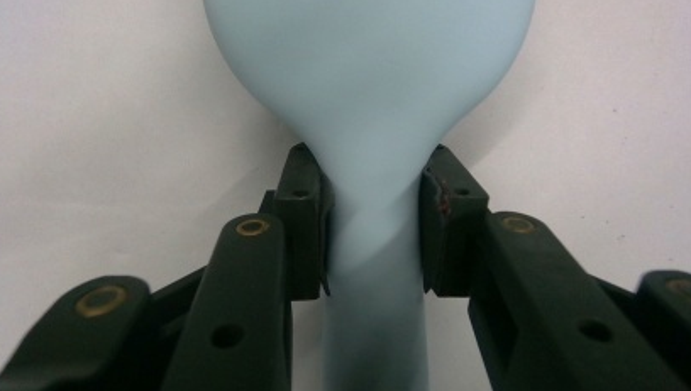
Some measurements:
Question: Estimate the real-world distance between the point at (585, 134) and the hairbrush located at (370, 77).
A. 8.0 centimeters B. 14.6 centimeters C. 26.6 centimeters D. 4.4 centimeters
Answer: A

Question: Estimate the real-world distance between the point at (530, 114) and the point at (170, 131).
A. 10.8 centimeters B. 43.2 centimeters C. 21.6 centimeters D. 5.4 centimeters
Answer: A

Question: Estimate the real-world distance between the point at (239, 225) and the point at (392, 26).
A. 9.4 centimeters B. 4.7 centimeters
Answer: B

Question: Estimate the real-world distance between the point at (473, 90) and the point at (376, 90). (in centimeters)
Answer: 1.9 centimeters.

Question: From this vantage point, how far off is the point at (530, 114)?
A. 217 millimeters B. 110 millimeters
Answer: B

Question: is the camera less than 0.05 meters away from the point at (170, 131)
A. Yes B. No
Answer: B

